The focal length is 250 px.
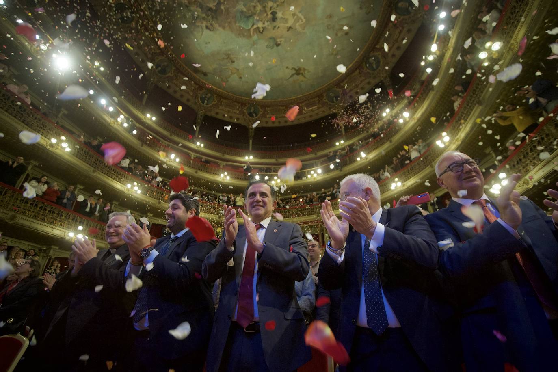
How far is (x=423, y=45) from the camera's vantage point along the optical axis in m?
13.4

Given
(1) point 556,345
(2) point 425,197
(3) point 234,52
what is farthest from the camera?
(3) point 234,52

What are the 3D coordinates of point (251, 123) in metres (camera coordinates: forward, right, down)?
(19.52, -2.14, -4.95)

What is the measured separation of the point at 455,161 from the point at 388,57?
16.5 m

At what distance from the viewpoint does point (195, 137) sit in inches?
691

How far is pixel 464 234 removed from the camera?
1549mm

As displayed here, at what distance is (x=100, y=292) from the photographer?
87.0 inches

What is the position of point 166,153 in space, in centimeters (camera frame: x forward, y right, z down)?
(1501, -685, -197)

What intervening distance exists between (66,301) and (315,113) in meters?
18.5

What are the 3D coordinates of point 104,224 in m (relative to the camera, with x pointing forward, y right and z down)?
(10.93, -7.73, 1.71)

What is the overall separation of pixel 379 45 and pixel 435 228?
16.8 meters

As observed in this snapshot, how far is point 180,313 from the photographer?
1.84 metres

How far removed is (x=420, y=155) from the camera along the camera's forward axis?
11266 mm

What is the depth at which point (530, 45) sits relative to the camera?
6.15 metres

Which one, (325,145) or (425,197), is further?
(325,145)

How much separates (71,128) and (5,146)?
3014 millimetres

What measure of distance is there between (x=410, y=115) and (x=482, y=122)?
467 centimetres

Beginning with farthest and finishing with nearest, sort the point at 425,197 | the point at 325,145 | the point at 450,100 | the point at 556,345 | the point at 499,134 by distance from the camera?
1. the point at 325,145
2. the point at 450,100
3. the point at 499,134
4. the point at 425,197
5. the point at 556,345

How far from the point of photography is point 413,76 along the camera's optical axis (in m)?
13.9

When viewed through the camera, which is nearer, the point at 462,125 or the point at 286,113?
the point at 462,125

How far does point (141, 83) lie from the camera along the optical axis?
1554 cm

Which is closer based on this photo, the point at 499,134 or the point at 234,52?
the point at 499,134

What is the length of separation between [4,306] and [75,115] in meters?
11.3
